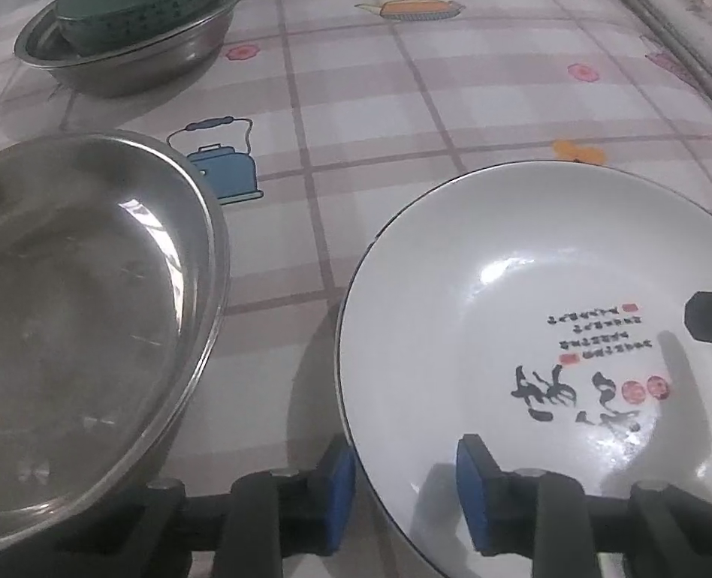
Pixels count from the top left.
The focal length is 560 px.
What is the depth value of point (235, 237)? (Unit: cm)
Depth: 24.7 centimeters.

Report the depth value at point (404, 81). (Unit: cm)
Looks like 31.9 centimeters.

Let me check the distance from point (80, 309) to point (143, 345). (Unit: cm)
It comes to 4.0 centimeters.

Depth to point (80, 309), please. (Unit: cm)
Point (80, 309) sits about 22.3 centimeters away.

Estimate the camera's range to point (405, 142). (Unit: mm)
It's about 283 millimeters away.

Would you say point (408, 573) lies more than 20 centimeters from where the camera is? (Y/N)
N

